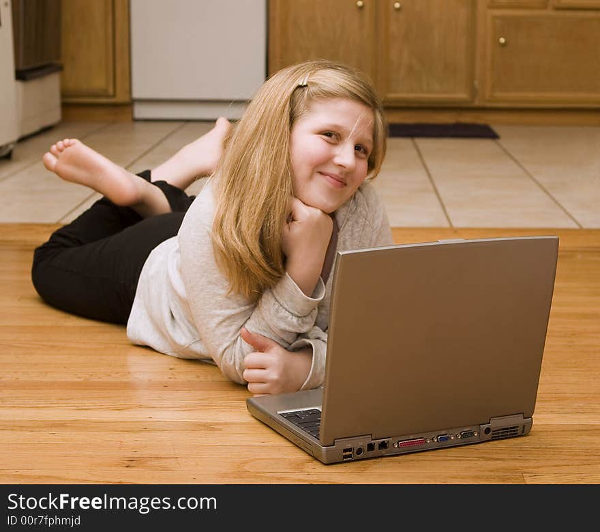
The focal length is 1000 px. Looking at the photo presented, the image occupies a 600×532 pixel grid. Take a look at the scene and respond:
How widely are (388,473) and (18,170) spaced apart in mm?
2366

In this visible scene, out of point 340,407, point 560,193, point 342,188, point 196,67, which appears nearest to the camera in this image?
point 340,407

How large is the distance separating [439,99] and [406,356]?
11.2ft

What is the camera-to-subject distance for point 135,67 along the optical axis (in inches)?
169

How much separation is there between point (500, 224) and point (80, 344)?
126cm

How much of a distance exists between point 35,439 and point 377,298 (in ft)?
1.48

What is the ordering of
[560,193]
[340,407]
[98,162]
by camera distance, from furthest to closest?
[560,193] → [98,162] → [340,407]

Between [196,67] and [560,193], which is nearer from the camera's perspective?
[560,193]

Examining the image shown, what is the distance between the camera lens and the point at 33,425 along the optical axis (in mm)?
1217

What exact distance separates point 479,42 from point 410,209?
1.87m

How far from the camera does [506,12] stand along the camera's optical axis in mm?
4219

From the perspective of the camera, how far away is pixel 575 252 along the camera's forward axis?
2213 millimetres

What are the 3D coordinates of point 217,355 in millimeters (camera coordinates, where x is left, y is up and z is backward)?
(111, -120, -1343)

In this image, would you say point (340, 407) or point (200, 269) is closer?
point (340, 407)

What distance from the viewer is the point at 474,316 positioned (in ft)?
3.52

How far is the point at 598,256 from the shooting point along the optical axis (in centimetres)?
219

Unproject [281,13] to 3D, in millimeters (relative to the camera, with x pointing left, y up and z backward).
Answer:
(80, 1075, -4254)

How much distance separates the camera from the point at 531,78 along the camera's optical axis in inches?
168

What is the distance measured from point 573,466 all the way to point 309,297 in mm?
394

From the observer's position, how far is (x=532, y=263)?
1082 millimetres

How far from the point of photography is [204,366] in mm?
1475

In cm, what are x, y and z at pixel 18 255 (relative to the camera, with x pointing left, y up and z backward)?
(61, 2, -215)

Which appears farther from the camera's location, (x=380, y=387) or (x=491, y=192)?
(x=491, y=192)
